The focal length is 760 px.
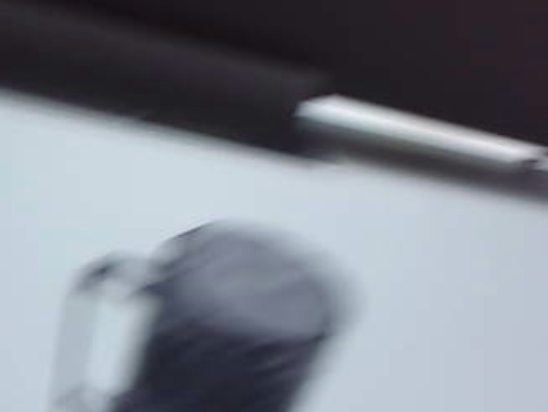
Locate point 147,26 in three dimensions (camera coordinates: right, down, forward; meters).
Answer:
(-0.119, -0.169, 0.713)

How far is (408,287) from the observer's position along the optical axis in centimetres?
55.1

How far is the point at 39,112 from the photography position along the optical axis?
23.60 inches

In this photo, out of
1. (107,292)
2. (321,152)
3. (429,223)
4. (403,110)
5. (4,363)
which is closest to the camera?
(4,363)

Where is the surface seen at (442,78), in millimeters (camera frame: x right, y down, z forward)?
(172, -131, 818)

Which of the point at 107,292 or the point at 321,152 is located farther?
the point at 321,152

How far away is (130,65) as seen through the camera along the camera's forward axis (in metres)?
0.705

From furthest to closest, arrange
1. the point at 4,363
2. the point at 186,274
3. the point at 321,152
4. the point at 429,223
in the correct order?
1. the point at 321,152
2. the point at 429,223
3. the point at 4,363
4. the point at 186,274

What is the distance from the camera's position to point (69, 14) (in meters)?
0.675

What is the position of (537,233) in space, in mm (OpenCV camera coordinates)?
(237, 26, 731)

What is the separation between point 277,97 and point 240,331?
0.509 meters

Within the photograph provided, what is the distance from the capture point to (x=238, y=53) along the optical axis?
737 millimetres

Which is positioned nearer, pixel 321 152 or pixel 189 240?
pixel 189 240

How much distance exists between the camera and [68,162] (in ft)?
1.780

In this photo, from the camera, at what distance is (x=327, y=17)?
756 millimetres

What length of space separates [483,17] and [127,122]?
379 mm

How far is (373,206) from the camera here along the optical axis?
2.160 feet

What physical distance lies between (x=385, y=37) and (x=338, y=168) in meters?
0.157

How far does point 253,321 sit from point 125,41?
474 millimetres

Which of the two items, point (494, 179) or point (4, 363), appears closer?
point (4, 363)

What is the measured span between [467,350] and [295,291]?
0.221 m

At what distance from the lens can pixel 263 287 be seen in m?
0.322

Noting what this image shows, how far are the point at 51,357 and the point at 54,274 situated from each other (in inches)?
2.76
